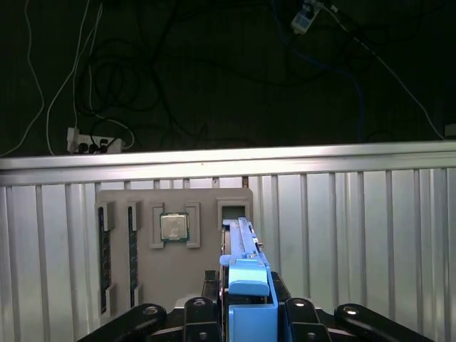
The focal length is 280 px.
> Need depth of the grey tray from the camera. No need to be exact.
378 mm
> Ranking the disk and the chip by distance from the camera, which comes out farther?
the chip
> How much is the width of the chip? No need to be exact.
38 mm
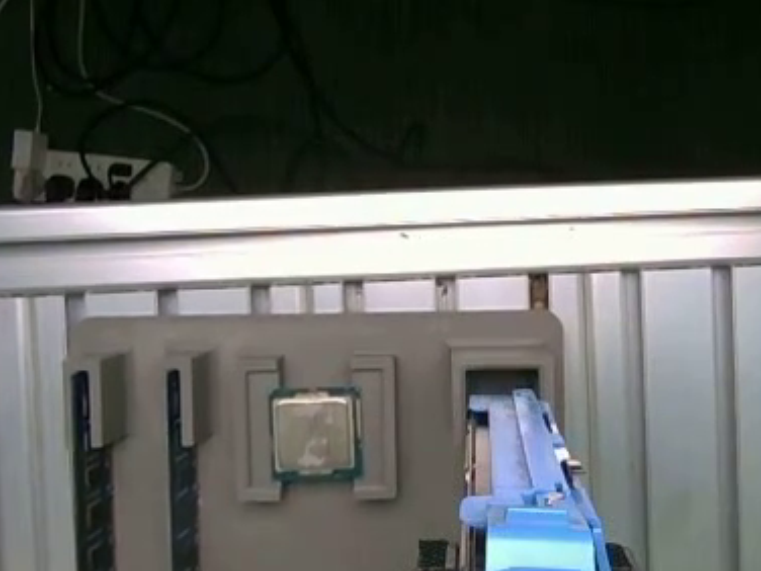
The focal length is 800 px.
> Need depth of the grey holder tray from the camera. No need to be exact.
338 mm
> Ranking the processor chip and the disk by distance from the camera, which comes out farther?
the processor chip
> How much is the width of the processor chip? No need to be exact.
35 mm
